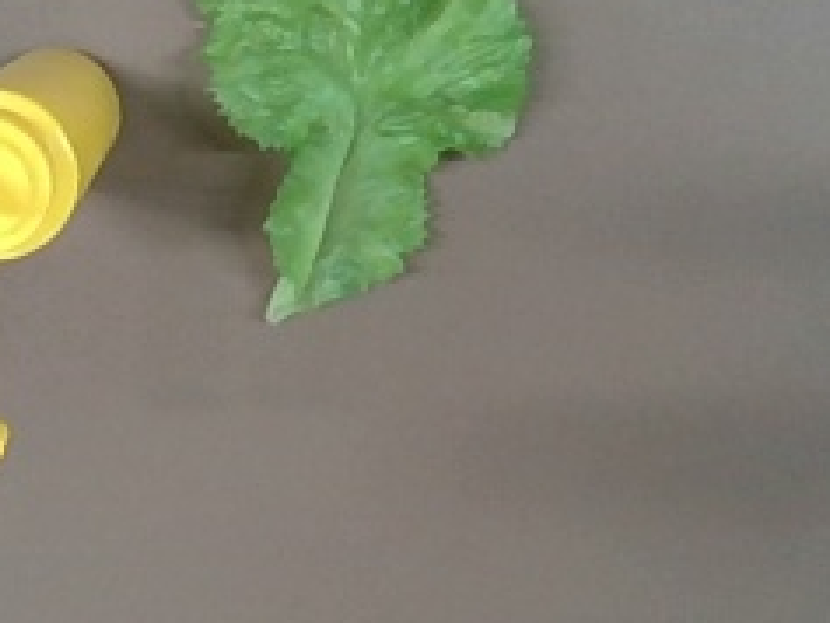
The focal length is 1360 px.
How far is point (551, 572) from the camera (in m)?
0.548
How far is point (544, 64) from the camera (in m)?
0.492
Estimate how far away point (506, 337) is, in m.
0.522
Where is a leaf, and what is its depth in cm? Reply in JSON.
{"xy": [365, 22], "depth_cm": 47.7}
